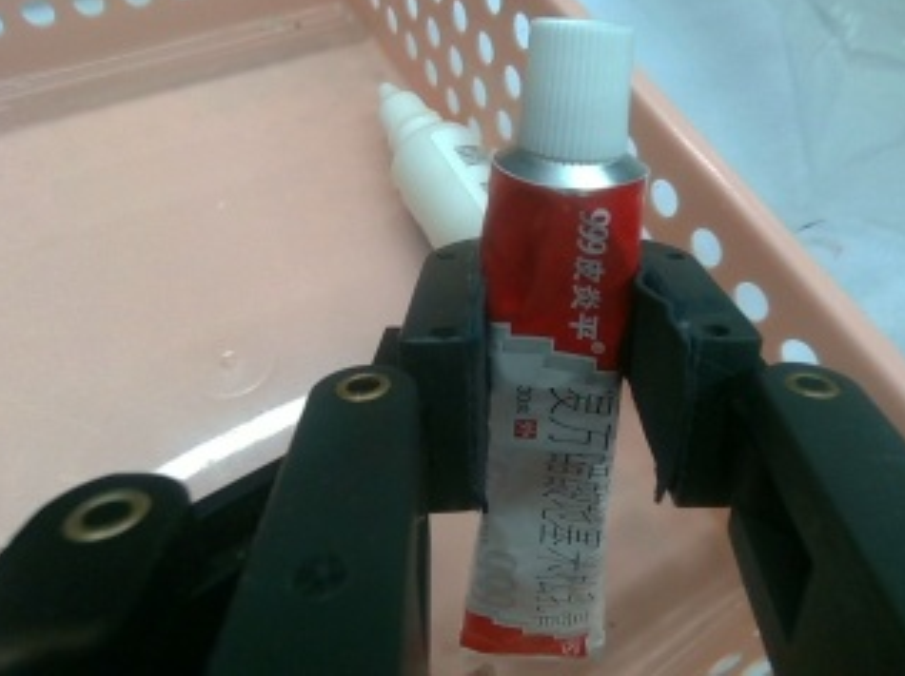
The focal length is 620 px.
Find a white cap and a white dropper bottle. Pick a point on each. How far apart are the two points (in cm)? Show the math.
White cap: pixel (578, 64), depth ≈ 7.2 cm
White dropper bottle: pixel (441, 161), depth ≈ 18.3 cm
Difference in the image plane ≈ 3.6 cm
Depth difference = 18.3 - 7.2 = 11.1 cm
Distance = sqrt(difference in the image plane^2 + depth difference^2) = sqrt(3.6^2 + 11.1^2) = 11.7 cm
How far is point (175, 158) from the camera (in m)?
0.207
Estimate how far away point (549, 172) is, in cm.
7.9
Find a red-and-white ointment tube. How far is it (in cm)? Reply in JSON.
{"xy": [566, 181], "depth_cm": 7.8}
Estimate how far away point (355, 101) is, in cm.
22.8
